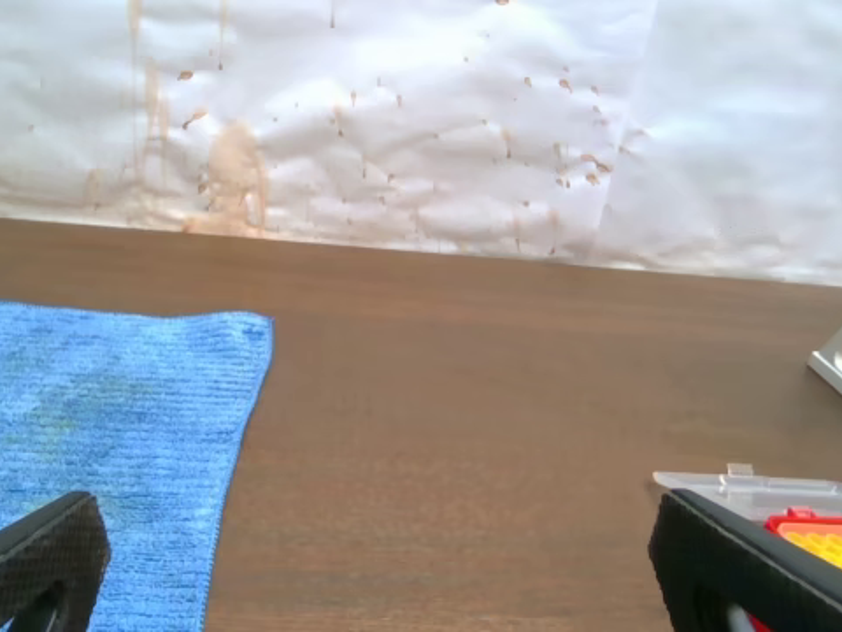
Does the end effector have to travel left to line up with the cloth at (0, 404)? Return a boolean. true
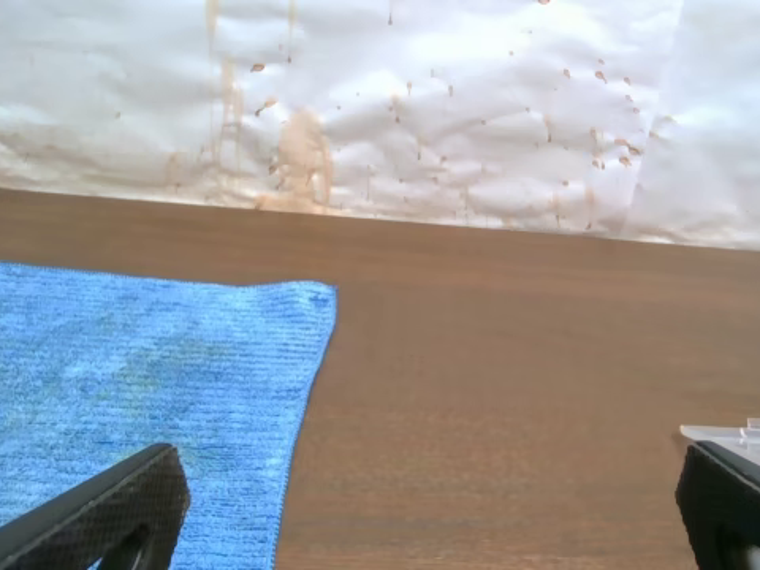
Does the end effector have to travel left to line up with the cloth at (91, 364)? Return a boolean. true
